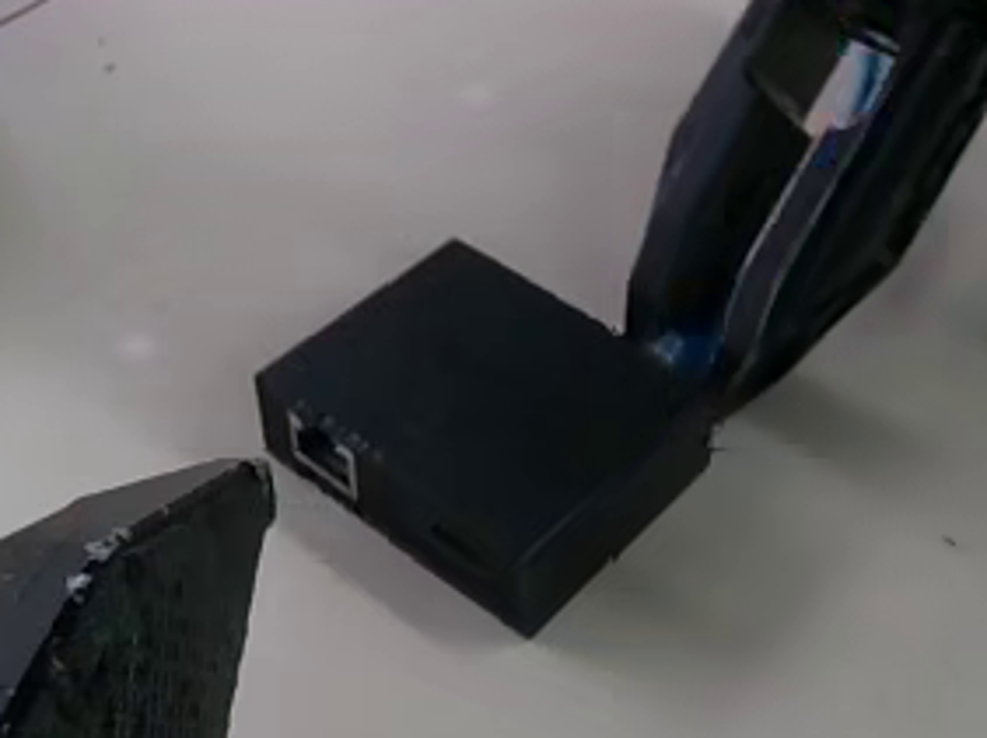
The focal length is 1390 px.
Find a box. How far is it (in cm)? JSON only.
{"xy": [491, 431], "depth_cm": 20.1}
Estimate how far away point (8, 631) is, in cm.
7.0
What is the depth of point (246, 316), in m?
0.24
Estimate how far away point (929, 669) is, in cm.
19.4
